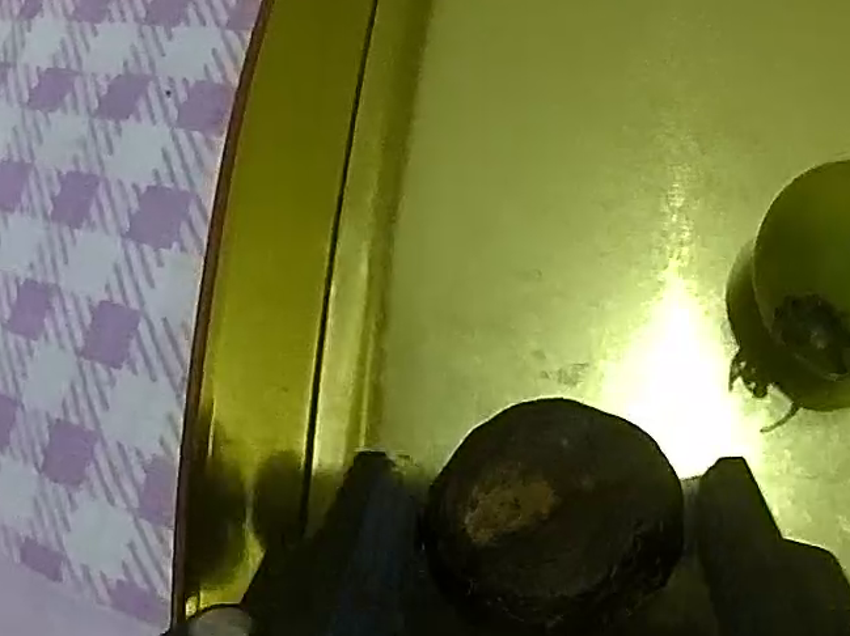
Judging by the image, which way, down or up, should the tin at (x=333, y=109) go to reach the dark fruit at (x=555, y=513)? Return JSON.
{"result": "down"}
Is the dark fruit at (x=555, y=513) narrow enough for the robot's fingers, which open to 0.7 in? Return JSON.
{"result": false}
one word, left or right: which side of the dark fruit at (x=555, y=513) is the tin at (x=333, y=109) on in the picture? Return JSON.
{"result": "left"}
